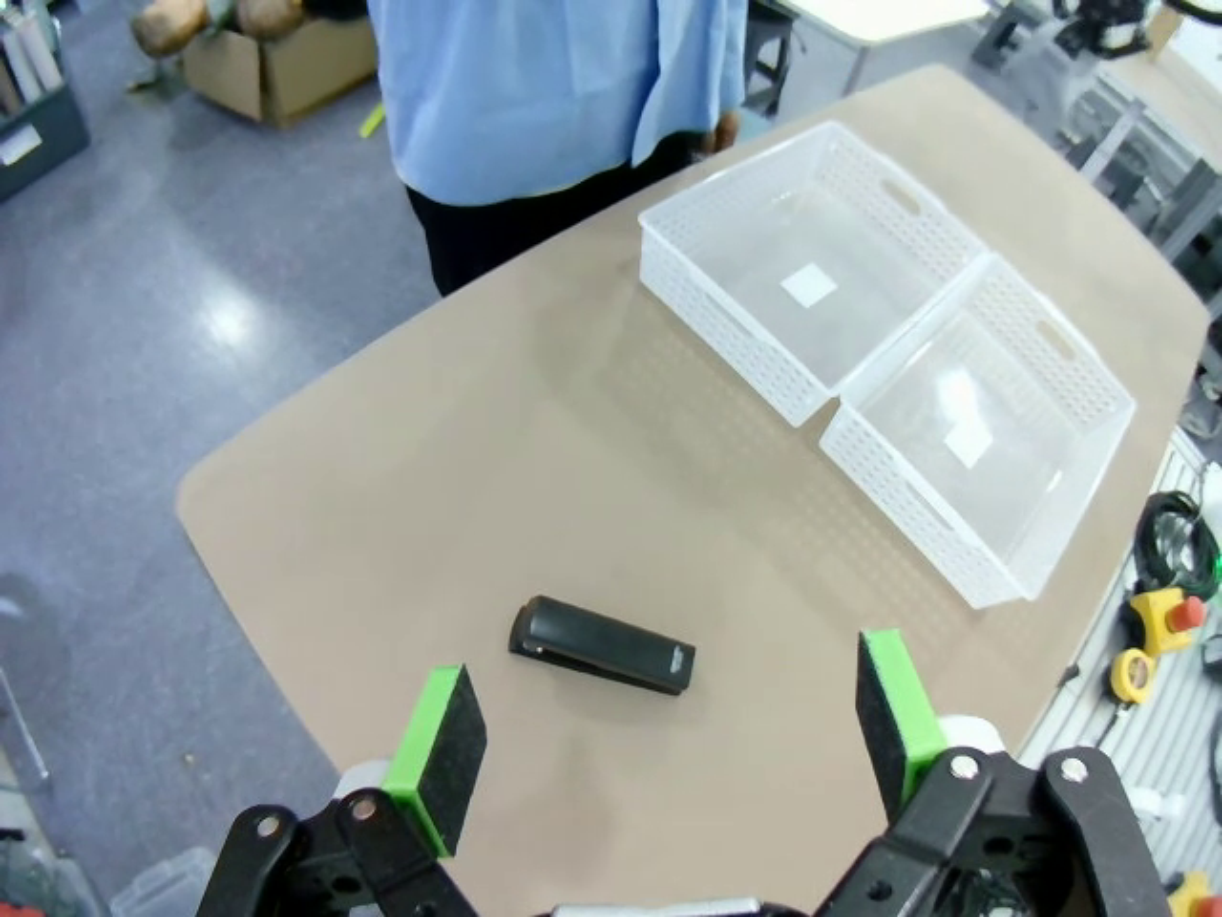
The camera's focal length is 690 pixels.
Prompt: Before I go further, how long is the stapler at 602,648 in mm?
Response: ~117 mm

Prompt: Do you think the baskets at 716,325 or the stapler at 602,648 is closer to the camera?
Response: the stapler

